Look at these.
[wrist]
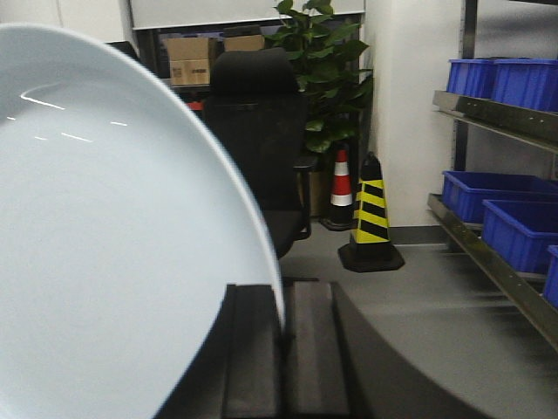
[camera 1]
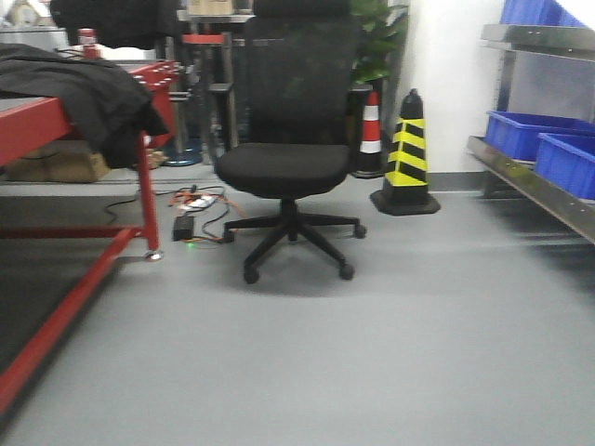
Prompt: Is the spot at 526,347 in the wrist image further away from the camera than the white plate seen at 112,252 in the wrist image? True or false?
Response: True

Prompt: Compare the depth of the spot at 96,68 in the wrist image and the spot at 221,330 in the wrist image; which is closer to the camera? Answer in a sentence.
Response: For the spot at 96,68 in the wrist image versus the spot at 221,330 in the wrist image, closer to the camera is the spot at 221,330 in the wrist image.

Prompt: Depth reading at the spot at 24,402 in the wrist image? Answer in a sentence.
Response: The picture puts the spot at 24,402 in the wrist image at a depth of 0.161 m.

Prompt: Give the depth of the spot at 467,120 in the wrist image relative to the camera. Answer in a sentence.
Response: The z-distance from the camera to the spot at 467,120 in the wrist image is 1.850 m.

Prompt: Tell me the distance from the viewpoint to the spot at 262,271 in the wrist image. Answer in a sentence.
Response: The spot at 262,271 in the wrist image sits 0.134 m from the camera.

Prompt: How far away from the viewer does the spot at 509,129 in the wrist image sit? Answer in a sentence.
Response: The camera is separated from the spot at 509,129 in the wrist image by 1.510 m.

